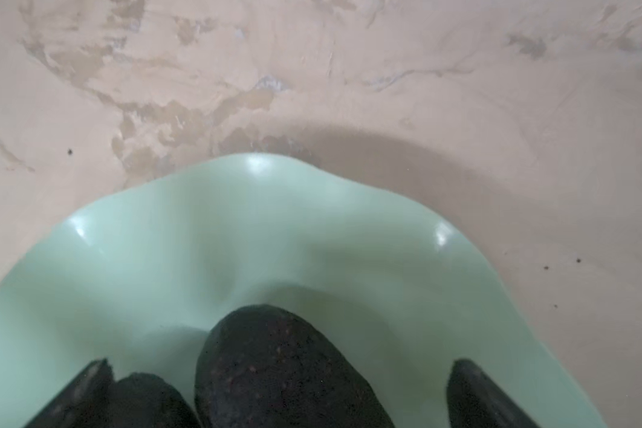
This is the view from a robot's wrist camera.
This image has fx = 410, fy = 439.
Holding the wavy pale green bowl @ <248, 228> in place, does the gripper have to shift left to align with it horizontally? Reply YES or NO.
YES
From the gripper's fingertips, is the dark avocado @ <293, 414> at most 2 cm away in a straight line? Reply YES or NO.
NO
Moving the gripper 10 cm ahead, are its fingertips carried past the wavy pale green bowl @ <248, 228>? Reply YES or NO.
YES
